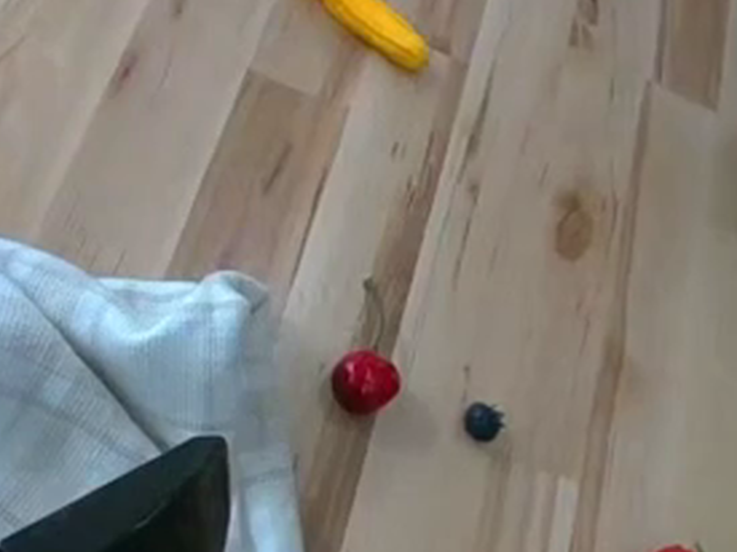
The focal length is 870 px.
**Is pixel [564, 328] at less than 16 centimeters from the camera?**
No.

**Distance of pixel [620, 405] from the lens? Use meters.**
Roughly 0.353 meters.

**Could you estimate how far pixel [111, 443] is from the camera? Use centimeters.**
25.6 centimeters.

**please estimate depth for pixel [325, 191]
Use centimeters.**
Approximately 34.4 centimeters.

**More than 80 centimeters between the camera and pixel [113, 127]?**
No.

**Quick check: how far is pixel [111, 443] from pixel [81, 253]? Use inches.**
They're about 3.1 inches apart.

